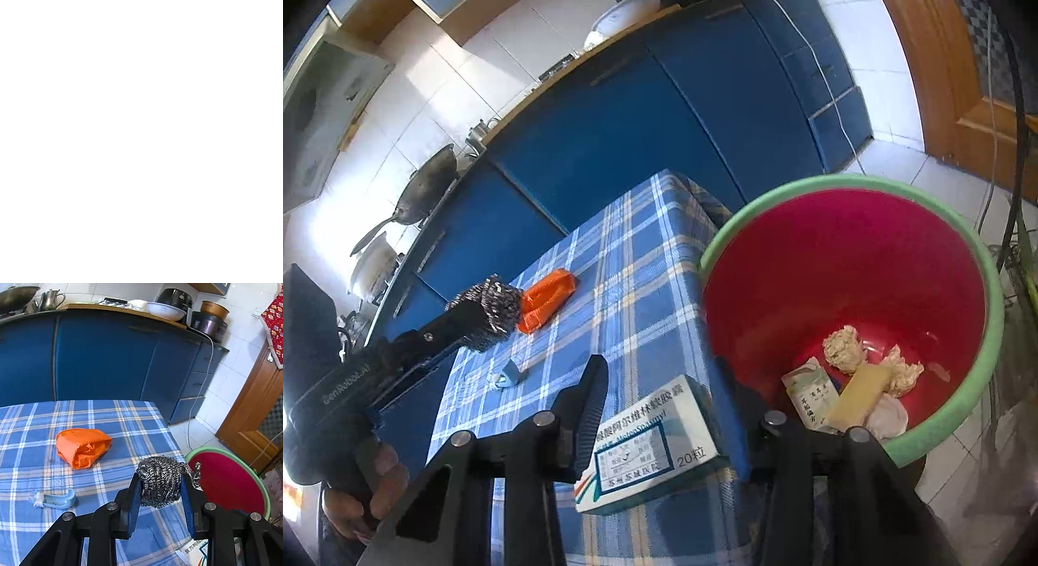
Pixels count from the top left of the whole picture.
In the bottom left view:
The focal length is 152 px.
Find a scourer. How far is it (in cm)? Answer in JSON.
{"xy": [160, 481], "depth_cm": 10.9}
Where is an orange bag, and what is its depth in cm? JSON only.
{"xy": [81, 447], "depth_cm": 19.6}
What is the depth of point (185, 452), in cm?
113.8
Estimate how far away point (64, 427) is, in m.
0.257
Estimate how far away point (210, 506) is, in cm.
7.6
